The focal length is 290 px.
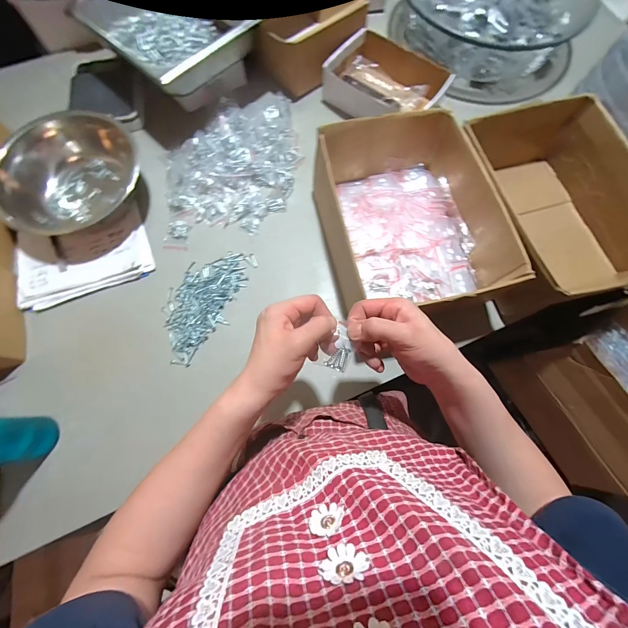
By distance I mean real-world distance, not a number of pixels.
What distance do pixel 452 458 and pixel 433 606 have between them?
0.144m

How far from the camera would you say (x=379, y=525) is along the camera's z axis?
19.8cm

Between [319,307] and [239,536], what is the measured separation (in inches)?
8.14

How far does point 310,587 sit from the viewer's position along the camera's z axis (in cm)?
17.0

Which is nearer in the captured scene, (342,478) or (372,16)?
(342,478)

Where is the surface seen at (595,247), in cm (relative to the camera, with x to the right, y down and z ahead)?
(52.2, -12.4, 53.8)

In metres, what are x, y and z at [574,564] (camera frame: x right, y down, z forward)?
(0.150, 0.145, 0.168)

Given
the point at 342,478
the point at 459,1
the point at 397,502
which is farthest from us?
the point at 459,1

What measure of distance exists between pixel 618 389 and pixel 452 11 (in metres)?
0.825

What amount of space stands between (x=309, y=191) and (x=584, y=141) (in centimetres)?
49.3

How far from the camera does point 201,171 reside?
0.573 metres

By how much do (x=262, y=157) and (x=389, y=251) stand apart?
0.313 metres

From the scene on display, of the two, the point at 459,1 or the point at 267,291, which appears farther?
the point at 459,1

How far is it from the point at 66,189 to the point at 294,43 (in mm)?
533

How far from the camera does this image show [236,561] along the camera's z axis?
0.602 feet

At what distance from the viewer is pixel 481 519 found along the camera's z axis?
19.7 cm

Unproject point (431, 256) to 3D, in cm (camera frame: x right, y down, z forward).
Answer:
(21.1, -10.3, 52.3)

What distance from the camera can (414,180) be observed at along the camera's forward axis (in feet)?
1.793

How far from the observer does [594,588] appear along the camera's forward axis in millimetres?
156

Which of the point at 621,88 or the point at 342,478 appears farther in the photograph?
the point at 621,88

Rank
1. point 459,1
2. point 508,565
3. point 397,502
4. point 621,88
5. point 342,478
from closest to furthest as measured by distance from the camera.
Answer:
point 508,565
point 397,502
point 342,478
point 621,88
point 459,1

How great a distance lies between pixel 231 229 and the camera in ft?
1.854

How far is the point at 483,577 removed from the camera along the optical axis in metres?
0.156
